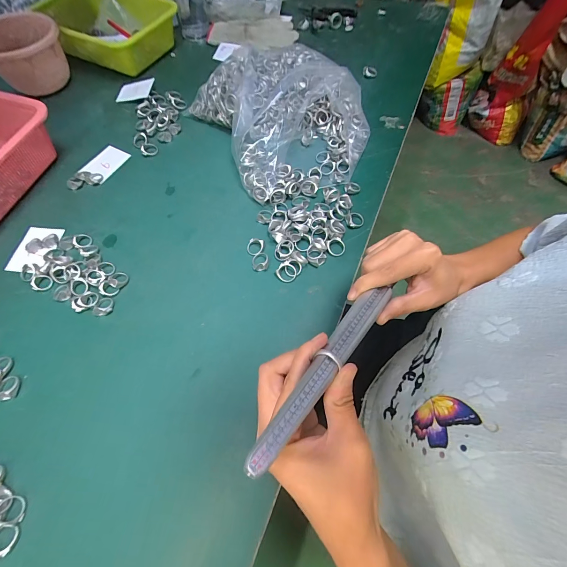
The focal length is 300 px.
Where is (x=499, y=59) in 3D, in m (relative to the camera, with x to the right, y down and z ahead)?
(1.014, -1.053, 1.395)

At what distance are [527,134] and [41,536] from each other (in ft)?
7.270

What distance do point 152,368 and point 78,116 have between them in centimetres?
54.1

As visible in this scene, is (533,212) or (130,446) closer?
(130,446)

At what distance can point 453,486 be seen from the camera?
0.183 m

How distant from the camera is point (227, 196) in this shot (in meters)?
0.480

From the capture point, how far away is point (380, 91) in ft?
2.021

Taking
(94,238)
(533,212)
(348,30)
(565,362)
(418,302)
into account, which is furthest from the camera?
(533,212)

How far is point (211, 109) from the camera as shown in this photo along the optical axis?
52.9cm

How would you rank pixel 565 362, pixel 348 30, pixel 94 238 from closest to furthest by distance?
pixel 565 362
pixel 94 238
pixel 348 30

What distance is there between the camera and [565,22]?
3.974ft

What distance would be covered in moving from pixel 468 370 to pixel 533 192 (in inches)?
66.09

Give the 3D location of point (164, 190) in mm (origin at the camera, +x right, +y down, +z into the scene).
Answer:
(-195, -153, 487)

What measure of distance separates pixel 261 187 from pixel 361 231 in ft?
0.528

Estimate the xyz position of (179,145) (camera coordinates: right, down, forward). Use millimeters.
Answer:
(-188, -249, 536)

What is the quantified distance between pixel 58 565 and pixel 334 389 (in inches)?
12.35

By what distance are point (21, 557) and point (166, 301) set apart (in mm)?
273

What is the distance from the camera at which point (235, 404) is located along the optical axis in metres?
0.333

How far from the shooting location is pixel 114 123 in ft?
1.861

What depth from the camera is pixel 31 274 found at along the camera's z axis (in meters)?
0.408

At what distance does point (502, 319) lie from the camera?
0.217 meters

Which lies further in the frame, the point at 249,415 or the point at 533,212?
the point at 533,212

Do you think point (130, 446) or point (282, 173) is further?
point (282, 173)
